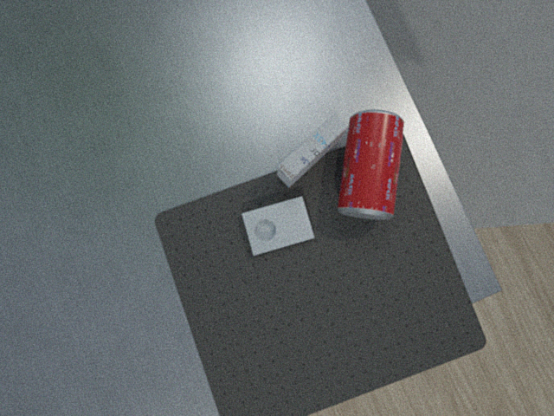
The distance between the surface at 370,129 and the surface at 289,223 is 14.8 cm.
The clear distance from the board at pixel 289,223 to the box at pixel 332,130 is 1.6 cm.
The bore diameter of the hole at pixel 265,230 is 2.7 cm.
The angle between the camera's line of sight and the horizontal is 85 degrees.
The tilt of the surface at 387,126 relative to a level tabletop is 12 degrees.
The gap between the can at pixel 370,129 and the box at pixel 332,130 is 0.5 cm.
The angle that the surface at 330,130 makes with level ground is 0 degrees.
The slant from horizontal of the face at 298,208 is 0 degrees.
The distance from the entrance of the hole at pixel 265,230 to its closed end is 1.0 cm.
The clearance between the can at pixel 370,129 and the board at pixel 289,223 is 3.8 cm.
